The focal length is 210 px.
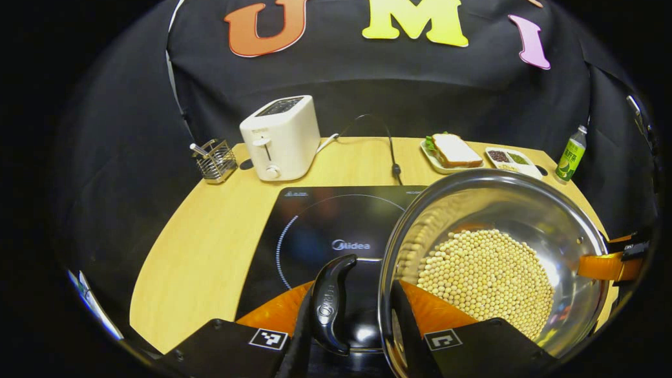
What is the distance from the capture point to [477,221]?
7.16 inches

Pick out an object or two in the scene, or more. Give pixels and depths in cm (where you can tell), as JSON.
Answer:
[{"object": "steel pot", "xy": [506, 219], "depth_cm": 17.3}, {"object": "black cable", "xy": [397, 170]}, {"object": "black induction cooktop", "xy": [325, 225], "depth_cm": 27.5}, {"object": "wire basket", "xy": [216, 160]}, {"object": "white toaster", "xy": [280, 137], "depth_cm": 36.3}]

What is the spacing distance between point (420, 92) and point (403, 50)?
162 millimetres

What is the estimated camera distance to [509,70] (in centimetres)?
38.3

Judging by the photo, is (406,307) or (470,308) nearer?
(406,307)

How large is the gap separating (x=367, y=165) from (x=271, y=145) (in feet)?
0.716

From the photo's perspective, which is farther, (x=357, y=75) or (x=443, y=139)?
(x=357, y=75)

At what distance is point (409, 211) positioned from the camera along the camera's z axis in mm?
147

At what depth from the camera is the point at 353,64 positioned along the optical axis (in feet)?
1.631

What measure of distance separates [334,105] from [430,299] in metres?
0.617

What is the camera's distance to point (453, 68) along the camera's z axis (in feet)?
1.477

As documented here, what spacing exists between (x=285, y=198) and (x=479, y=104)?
2.175 feet

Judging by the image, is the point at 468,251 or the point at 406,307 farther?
the point at 468,251

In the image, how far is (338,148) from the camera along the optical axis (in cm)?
54.0

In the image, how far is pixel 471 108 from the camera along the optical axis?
52.3cm

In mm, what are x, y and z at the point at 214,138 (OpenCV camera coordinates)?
(-473, -219, 673)

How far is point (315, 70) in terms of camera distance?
516 millimetres

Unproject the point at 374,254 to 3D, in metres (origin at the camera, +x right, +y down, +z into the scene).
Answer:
(0.044, 0.087, 0.228)
